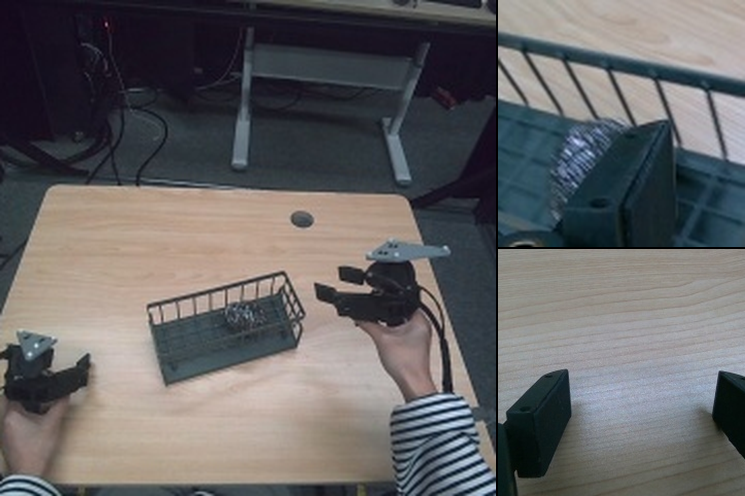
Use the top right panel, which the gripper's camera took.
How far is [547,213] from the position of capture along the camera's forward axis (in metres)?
0.29

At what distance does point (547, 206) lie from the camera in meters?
0.30

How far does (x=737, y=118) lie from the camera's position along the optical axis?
0.33 meters

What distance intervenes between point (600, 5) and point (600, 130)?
270 millimetres

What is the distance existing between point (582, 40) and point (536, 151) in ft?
0.50

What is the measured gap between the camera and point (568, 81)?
1.355 ft

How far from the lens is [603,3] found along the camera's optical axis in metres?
0.47

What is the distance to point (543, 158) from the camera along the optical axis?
31.3 centimetres

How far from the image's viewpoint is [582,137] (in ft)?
0.72

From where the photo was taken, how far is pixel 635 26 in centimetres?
43.3

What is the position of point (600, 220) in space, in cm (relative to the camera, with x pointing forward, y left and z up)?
(7.2, 0.3, -1.3)

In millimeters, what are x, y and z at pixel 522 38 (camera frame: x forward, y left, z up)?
(280, 48, 43)

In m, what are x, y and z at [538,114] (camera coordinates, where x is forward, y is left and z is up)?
(0.334, 0.048, 0.005)

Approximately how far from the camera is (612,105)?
1.248ft
